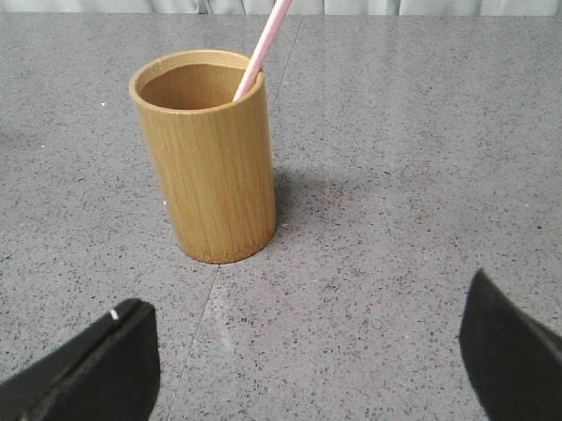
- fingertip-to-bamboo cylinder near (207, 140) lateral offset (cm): 5.7 left
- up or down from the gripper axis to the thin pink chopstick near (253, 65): up
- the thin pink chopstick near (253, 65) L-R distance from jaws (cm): 3.2 left
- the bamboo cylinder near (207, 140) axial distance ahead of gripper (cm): 16.7
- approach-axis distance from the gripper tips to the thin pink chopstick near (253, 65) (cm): 20.2
